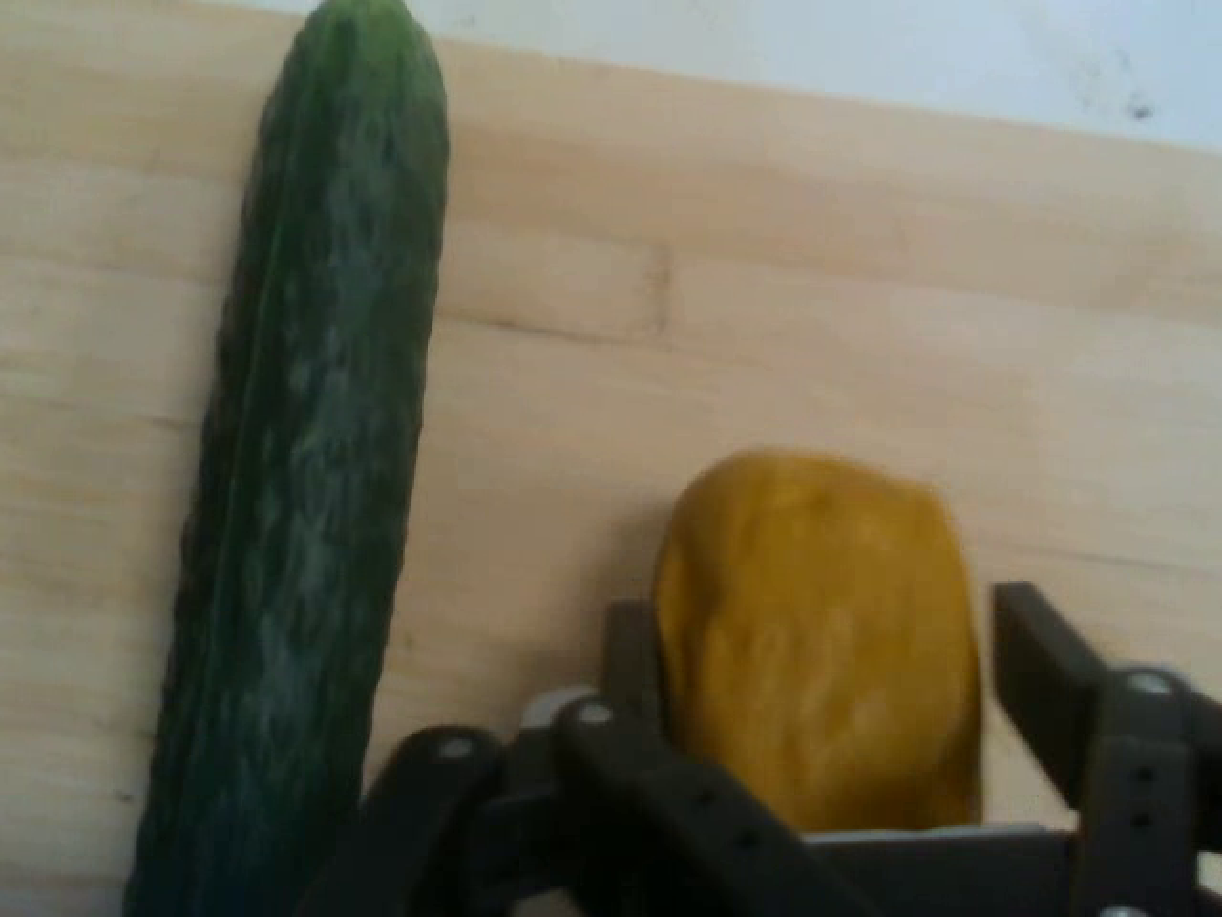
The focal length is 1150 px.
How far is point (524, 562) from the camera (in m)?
0.235
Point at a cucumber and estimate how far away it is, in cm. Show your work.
Location: (304, 516)
Edge pixels: (201, 448), (414, 482)
Size in pixels = √((414 − 201)² + (482 − 448)²) = 216 px
Real size ≈ 3.8 cm
Distance = focal length × real size ÷ size in pixels = 1150 × 3.8 ÷ 216 = 20.2 cm
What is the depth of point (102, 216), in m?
0.250
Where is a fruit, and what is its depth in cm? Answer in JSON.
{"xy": [821, 556], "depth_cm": 17.1}
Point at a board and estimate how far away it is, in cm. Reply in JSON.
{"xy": [766, 289], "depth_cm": 25.7}
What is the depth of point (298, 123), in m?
0.221
